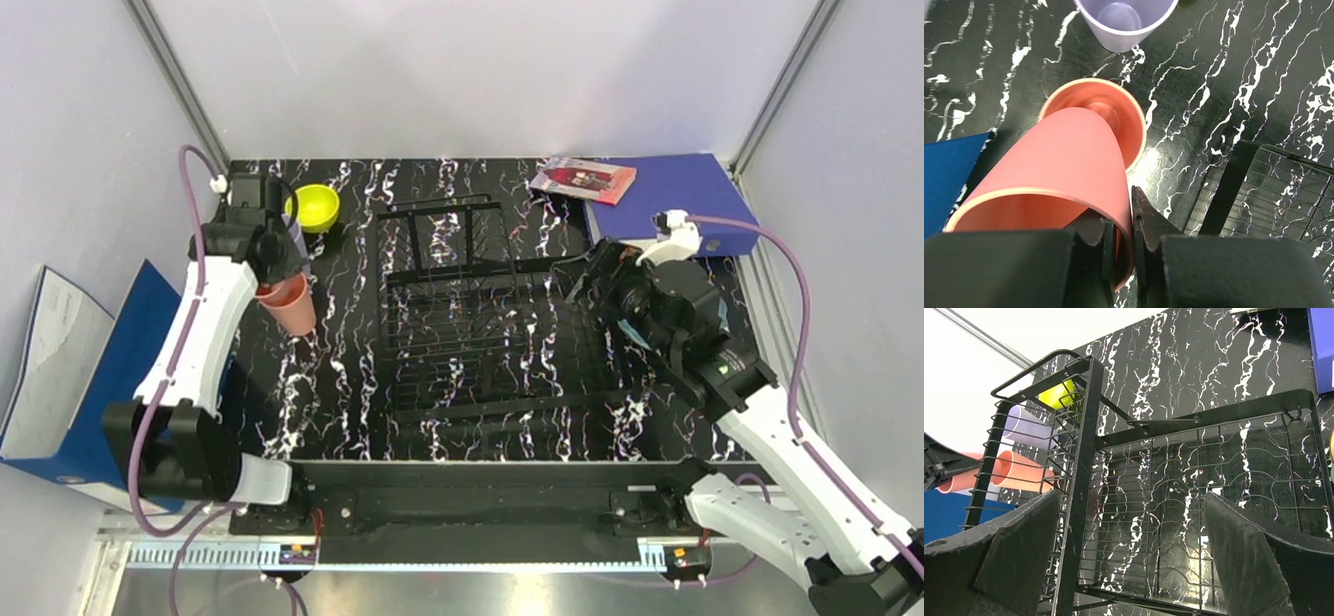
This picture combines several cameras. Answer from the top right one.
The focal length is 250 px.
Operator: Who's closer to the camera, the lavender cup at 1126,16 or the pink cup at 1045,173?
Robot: The pink cup.
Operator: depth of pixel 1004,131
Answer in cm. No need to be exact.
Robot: 32 cm.
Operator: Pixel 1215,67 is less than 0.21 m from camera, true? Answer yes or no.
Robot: No.
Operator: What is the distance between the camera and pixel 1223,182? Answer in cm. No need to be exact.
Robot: 33 cm.
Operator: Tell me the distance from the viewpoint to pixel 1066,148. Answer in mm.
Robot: 106 mm.
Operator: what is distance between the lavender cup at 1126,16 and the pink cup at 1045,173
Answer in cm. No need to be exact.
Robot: 28 cm.
